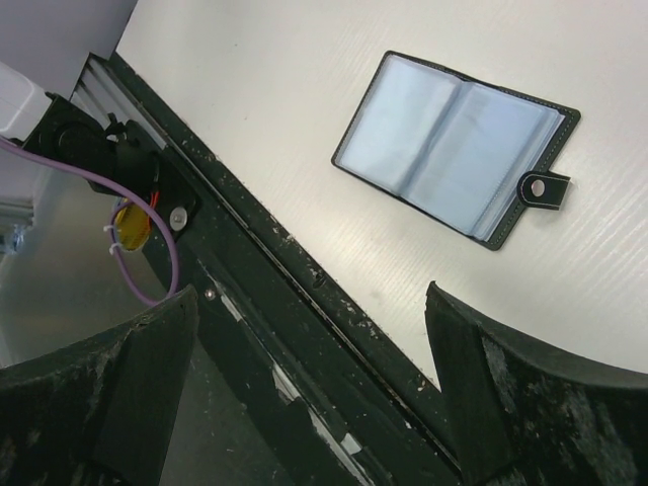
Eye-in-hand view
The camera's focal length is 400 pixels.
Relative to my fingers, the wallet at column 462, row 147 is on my right.
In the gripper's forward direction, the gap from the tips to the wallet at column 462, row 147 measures 15.3 cm.
